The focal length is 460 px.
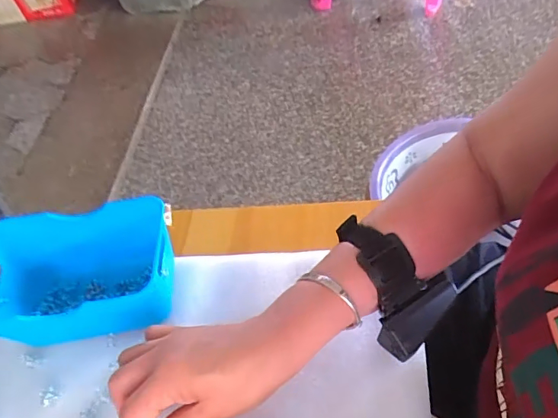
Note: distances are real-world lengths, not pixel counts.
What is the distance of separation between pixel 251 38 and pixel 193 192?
0.803 m

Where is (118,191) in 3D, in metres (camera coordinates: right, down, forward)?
(-0.411, -0.038, 1.357)

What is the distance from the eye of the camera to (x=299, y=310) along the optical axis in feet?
1.078

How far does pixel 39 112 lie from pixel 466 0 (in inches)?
58.81

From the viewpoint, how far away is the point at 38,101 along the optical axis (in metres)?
1.751

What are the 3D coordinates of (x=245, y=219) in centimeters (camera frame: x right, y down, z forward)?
(-3.1, 1.3, 50.8)

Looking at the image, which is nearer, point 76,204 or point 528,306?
point 528,306

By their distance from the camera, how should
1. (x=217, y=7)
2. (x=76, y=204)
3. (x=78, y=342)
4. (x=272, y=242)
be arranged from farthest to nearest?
(x=217, y=7) → (x=76, y=204) → (x=272, y=242) → (x=78, y=342)

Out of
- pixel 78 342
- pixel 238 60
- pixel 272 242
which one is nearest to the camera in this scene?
pixel 78 342

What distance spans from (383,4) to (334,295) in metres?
1.652

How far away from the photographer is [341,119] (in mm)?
1378

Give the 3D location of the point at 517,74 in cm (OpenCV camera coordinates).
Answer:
(72.3, -40.7, 134.0)

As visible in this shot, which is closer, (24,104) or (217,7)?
(24,104)

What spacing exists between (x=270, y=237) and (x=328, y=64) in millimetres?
1194

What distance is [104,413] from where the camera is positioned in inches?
14.92

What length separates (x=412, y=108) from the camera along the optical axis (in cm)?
133.5

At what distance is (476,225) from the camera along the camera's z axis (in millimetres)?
342

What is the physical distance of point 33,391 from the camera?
40.7 centimetres

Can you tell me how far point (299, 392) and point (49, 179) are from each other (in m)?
1.295

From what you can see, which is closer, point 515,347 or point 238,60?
point 515,347

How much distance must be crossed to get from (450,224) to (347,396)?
156mm

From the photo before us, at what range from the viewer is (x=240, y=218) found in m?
0.510

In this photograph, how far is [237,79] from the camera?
5.298 ft
